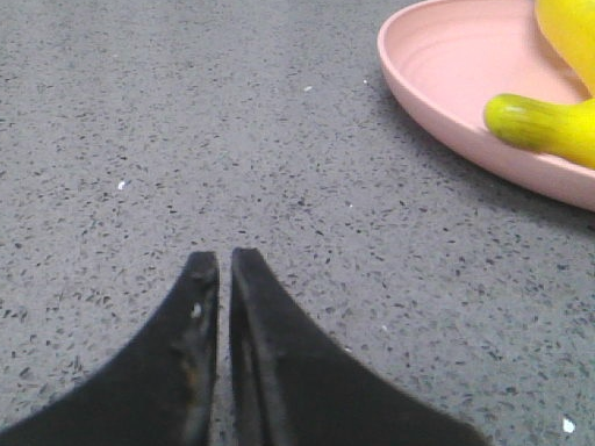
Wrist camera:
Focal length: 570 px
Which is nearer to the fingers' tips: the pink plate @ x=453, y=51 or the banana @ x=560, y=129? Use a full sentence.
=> Of the pink plate and the banana @ x=560, y=129, the one the claw is nearest to is the banana.
